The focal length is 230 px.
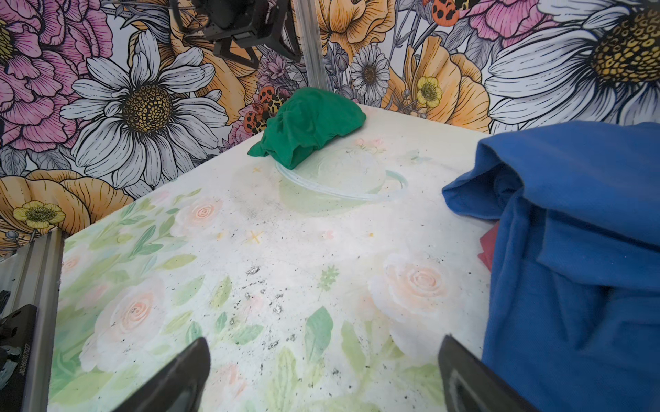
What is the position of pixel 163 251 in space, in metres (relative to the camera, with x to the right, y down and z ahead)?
(-0.257, 0.052, 0.370)

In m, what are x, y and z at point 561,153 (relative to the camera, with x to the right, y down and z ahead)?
(0.168, -0.042, 0.163)

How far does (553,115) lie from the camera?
361 millimetres

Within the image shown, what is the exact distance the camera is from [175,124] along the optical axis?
51.5 cm

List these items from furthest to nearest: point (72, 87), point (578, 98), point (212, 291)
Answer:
point (72, 87), point (578, 98), point (212, 291)

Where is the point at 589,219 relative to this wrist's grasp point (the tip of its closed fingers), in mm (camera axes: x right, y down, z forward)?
(156, -49, 41)

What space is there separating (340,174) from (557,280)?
1.001ft

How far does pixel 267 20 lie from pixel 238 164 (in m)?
0.274

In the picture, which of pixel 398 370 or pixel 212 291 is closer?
pixel 398 370

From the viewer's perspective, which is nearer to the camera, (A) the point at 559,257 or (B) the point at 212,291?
(A) the point at 559,257

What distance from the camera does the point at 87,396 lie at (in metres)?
0.242

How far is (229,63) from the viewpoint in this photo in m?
0.533

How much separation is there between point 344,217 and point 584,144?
245 mm

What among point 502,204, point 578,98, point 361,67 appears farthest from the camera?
point 361,67

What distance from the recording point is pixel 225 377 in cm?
23.0

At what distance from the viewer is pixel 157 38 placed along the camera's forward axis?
1.443ft

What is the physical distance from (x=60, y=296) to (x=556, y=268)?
1.941 feet

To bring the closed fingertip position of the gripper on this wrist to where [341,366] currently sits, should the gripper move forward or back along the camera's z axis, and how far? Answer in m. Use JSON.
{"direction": "forward", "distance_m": 0.125}

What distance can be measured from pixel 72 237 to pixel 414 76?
74.9 centimetres

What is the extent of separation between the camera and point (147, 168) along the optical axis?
515mm

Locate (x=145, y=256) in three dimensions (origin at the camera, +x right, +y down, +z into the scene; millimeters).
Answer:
(-286, 60, 370)

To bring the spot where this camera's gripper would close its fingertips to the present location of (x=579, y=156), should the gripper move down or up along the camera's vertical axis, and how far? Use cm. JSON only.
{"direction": "up", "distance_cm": 9.0}

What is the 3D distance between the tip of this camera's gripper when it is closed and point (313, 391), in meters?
0.152

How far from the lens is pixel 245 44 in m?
0.310

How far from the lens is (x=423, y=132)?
0.454 m

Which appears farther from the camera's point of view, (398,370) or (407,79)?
(407,79)

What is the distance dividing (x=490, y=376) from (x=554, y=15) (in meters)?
0.461
